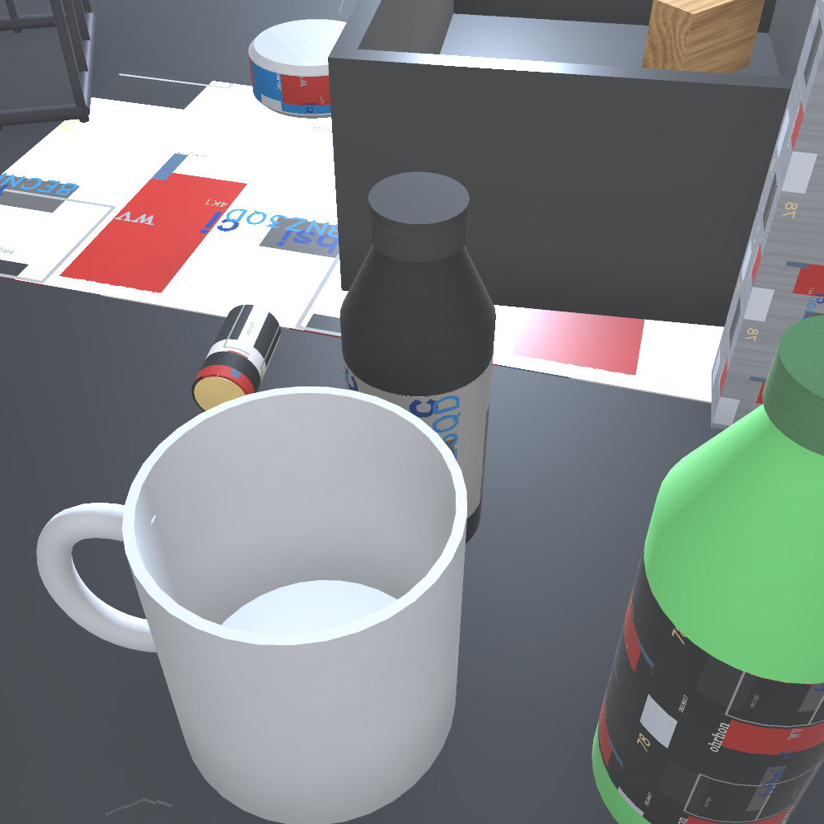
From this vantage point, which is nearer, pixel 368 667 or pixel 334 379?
pixel 368 667

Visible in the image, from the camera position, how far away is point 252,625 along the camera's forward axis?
33.6 cm

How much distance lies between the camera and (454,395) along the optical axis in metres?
0.308

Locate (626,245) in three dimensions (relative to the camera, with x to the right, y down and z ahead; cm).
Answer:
(9.9, -7.7, 44.4)

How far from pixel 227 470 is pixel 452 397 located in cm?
7.5

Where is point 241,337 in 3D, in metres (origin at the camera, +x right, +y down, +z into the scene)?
(-0.074, -0.032, 0.419)

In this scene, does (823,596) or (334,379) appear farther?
(334,379)

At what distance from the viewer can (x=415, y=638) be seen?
24.4 centimetres

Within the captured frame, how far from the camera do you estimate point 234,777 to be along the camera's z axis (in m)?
0.278

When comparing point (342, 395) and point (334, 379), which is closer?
point (342, 395)

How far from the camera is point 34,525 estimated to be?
1.229 feet

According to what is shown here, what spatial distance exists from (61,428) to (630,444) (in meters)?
0.244

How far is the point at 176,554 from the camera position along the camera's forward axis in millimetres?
293

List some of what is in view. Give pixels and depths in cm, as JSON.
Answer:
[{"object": "mug", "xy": [291, 559], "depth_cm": 34.0}, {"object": "bottle", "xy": [424, 319], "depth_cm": 29.1}]

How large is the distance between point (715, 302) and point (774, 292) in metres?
0.096

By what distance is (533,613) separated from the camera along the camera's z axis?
0.345 m

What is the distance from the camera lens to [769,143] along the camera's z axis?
0.401m

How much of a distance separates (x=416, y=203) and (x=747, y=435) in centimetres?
12.3
